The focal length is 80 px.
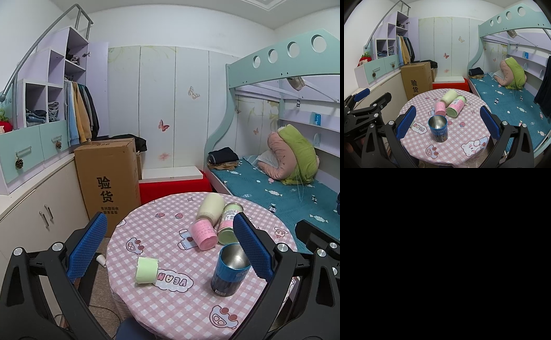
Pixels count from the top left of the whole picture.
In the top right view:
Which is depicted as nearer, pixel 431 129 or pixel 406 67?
pixel 431 129

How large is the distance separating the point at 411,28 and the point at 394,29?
0.511m

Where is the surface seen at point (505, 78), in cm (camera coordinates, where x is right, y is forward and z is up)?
(107.2, 120.6, 11.1)

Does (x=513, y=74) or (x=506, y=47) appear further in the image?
(x=506, y=47)

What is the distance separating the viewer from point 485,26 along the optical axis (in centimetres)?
105.9

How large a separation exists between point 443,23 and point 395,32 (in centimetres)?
101.9

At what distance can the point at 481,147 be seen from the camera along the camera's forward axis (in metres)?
0.222

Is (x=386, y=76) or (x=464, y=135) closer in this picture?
(x=464, y=135)

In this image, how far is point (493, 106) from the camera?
825mm

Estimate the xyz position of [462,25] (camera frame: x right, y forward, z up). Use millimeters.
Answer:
(341, 1402, 1291)

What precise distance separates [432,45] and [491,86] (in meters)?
1.470

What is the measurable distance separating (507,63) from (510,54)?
0.616 m

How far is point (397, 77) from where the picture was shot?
1.068m

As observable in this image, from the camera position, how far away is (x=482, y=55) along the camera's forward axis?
65.54 inches

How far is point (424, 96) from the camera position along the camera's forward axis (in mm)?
598

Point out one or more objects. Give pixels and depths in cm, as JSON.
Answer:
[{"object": "green-and-pink can", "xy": [456, 106], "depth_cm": 38.8}, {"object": "teal mattress", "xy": [512, 98], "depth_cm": 90.2}, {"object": "tall cardboard box", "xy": [417, 79], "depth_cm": 116.7}, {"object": "blue steel cup", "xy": [438, 128], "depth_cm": 22.2}, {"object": "pink checked cloth", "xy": [460, 128], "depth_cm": 32.7}, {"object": "pink cup", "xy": [440, 108], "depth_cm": 39.3}]

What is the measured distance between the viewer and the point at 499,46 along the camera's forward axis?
60.49 inches

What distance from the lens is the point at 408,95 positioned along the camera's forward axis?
1.307 metres
